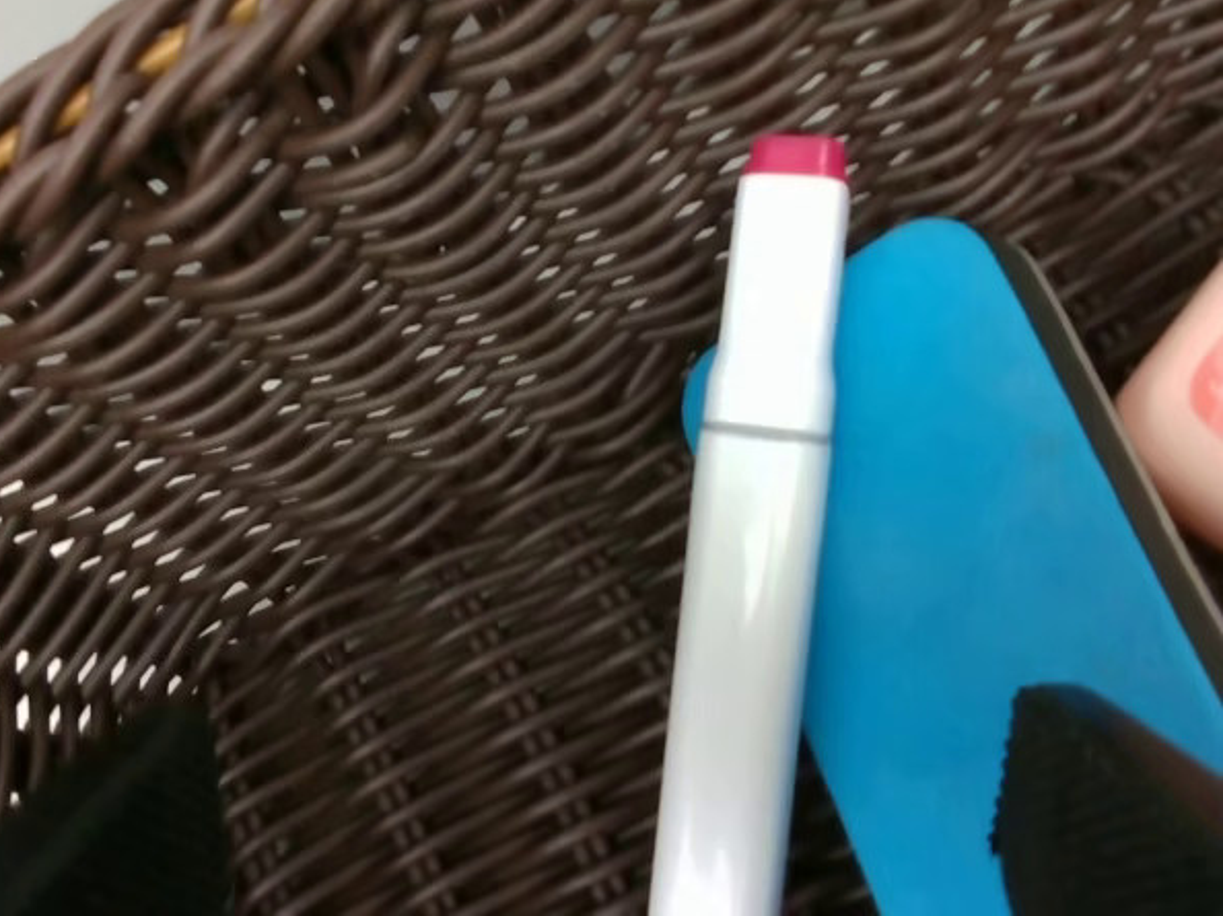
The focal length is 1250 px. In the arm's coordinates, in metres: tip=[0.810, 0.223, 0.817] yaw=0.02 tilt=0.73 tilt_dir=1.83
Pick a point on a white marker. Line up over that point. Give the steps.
White marker: pixel (760, 548)
Where the gripper would land: (650, 746)
Error right in the picture ≈ 0.014 m
Error up in the picture ≈ 0.023 m
Picture right, in the arm's axes = (cos(yaw), sin(yaw)) = (cos(0.02), sin(0.02)) = (1.000, 0.020)
Picture up, in the arm's axes = (-sin(yaw), cos(yaw)) = (-0.020, 1.000)
Move = error right * picture right + error up * picture up = 0.014 * (1.000, 0.020) + 0.023 * (-0.020, 1.000) = (0.014, 0.023) m
Target = tip + move = (0.810, 0.223) + (0.014, 0.023) = (0.824, 0.246) m
Distance to move = sqrt(0.014^2 + 0.023^2) = 0.027 m
Already lined up (within 0.02 m)? 0.027 >= 0.02, so no
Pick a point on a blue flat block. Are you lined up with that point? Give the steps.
Blue flat block: pixel (956, 548)
Where the gripper would land: (650, 746)
Error right in the picture ≈ 0.037 m
Error up in the picture ≈ 0.022 m
Picture right, in the arm's axes = (cos(yaw), sin(yaw)) = (cos(0.02), sin(0.02)) = (1.000, 0.020)
Picture up, in the arm's axes = (-sin(yaw), cos(yaw)) = (-0.020, 1.000)
Move = error right * picture right + error up * picture up = 0.037 * (1.000, 0.020) + 0.022 * (-0.020, 1.000) = (0.037, 0.023) m
Target = tip + move = (0.810, 0.223) + (0.037, 0.023) = (0.847, 0.246) m
Distance to move = sqrt(0.037^2 + 0.023^2) = 0.044 m
Lined up (within 0.02 m)? 0.044 >= 0.02, so no
